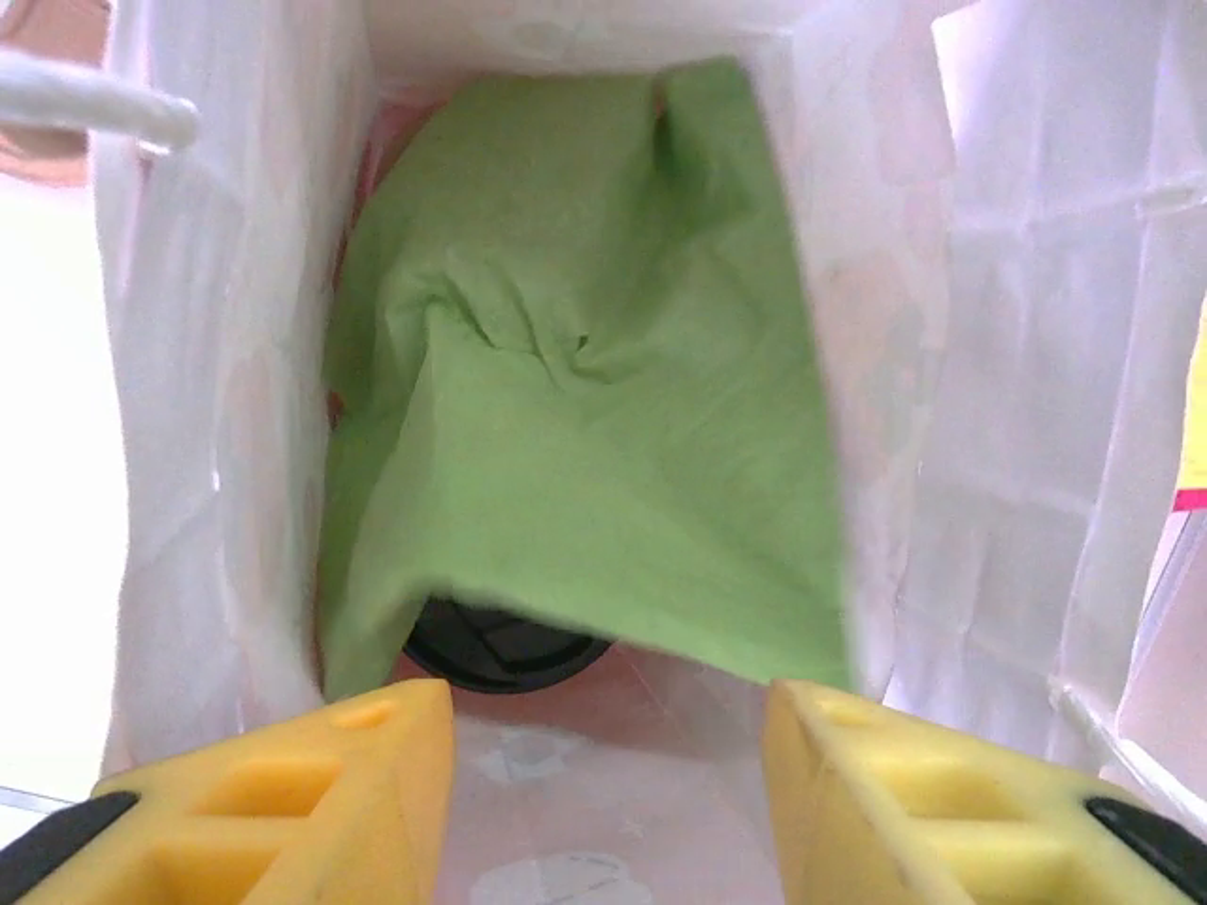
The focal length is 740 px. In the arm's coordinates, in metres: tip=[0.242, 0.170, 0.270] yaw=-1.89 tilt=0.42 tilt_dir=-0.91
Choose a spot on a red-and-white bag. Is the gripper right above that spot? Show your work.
Red-and-white bag: pixel (1000, 340)
Going straight down, the gripper lands at: (470, 460)
Offset right in the image ≈ 0.078 m
Offset up in the image ≈ 0.050 m
Image right, in the arm's axes = (cos(yaw), sin(yaw)) = (cos(-1.89), sin(-1.89)) = (-0.314, -0.949)
Image up, in the arm's axes = (-sin(yaw), cos(yaw)) = (0.949, -0.314)
Move = offset right × image right + offset up × image up = 0.078 × (-0.314, -0.949) + 0.050 × (0.949, -0.314) = (0.023, -0.090) m
Target = tip + move = (0.242, 0.170) + (0.023, -0.090) = (0.265, 0.080) m
Distance to move = √(0.023² + (-0.090)²) = 0.093 m
Lined up (within 0.02 m)? 0.093 ≥ 0.02, so no
